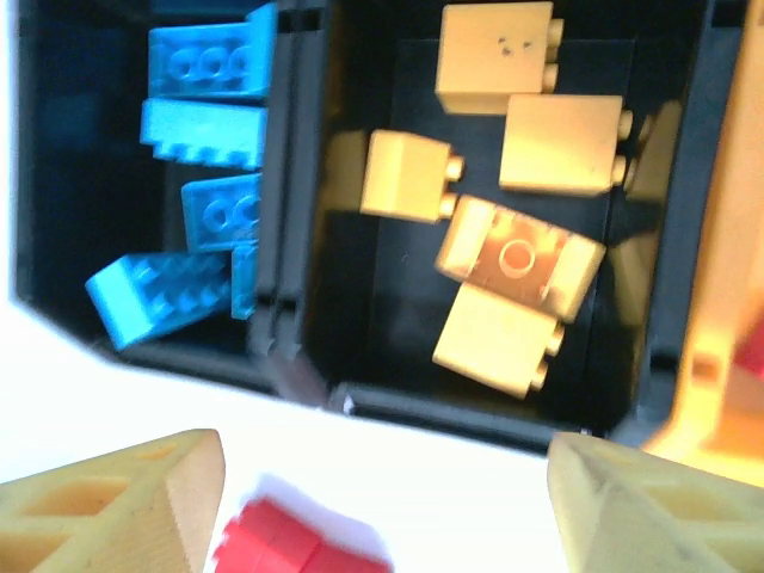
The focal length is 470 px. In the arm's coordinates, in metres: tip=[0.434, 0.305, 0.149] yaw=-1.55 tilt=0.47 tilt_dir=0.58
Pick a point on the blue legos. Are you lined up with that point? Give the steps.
Blue legos: pixel (203, 84)
Going straight down, the gripper lands at: (448, 356)
Error right in the picture ≈ -0.116 m
Error up in the picture ≈ 0.118 m
Picture right, in the arm's axes = (cos(yaw), sin(yaw)) = (cos(-1.55), sin(-1.55)) = (0.021, -1.000)
Picture up, in the arm's axes = (-sin(yaw), cos(yaw)) = (1.000, 0.021)
Move = error right × picture right + error up × picture up = -0.116 × (0.021, -1.000) + 0.118 × (1.000, 0.021) = (0.116, 0.118) m
Target = tip + move = (0.434, 0.305) + (0.116, 0.118) = (0.550, 0.423) m
Length of the move = √(0.116² + 0.118²) = 0.165 m
Lined up (within 0.02 m)? 0.165 ≥ 0.02, so no
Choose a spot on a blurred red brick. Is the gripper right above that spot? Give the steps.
Blurred red brick: pixel (293, 547)
Going straight down, the gripper lands at: (448, 356)
Error right in the picture ≈ -0.078 m
Error up in the picture ≈ -0.105 m
Picture right, in the arm's axes = (cos(yaw), sin(yaw)) = (cos(-1.55), sin(-1.55)) = (0.021, -1.000)
Picture up, in the arm's axes = (-sin(yaw), cos(yaw)) = (1.000, 0.021)
Move = error right × picture right + error up × picture up = -0.078 × (0.021, -1.000) + (-0.105) × (1.000, 0.021) = (-0.107, 0.076) m
Target = tip + move = (0.434, 0.305) + (-0.107, 0.076) = (0.327, 0.381) m
Length of the move = √((-0.107)² + 0.076²) = 0.131 m
Lined up (within 0.02 m)? 0.131 ≥ 0.02, so no
